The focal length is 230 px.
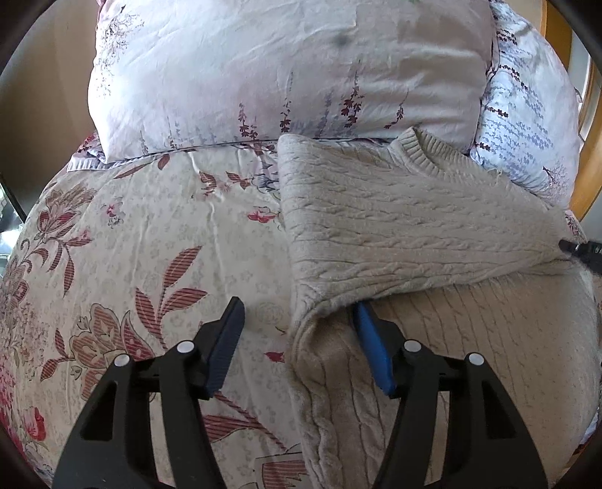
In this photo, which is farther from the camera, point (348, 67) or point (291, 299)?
point (348, 67)

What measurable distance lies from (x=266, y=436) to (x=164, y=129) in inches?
10.25

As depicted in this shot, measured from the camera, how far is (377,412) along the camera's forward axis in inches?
3.47

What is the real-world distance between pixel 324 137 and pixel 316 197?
0.362ft

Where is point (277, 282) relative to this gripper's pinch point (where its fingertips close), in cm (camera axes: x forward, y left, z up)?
(0.5, 1.3, 1.3)

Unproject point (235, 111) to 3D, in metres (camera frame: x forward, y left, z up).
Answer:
(0.178, 0.058, 0.121)

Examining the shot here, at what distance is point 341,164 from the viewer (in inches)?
7.32

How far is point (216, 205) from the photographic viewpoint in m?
0.17

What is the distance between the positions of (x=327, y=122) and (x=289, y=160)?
0.245 ft

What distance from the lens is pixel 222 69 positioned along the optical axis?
0.472ft

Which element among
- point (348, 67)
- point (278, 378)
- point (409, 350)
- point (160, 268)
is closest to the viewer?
point (409, 350)

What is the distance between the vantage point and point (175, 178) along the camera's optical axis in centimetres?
18.6

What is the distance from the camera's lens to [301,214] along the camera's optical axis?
14.6 cm

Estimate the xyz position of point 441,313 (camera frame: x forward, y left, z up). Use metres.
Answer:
(0.122, -0.089, -0.043)

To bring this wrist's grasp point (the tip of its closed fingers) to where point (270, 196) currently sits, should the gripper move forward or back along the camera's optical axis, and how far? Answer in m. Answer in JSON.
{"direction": "forward", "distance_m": 0.049}

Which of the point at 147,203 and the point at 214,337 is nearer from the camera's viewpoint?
the point at 214,337

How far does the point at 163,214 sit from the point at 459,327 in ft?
0.76

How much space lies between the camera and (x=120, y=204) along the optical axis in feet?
0.55

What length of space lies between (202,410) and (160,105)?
0.24 metres

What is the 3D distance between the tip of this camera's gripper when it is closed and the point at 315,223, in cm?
5.0

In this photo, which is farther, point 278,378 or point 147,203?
point 147,203

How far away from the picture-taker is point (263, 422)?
8.8 cm

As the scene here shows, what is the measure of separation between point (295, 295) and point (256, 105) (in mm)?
166

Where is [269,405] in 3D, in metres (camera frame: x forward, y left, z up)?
(0.094, 0.015, -0.080)

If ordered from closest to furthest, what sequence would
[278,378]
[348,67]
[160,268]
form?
[278,378] → [160,268] → [348,67]

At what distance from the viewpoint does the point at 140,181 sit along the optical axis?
0.614ft

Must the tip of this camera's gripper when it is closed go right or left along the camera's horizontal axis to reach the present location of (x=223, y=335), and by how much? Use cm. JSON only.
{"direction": "left", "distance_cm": 3.0}
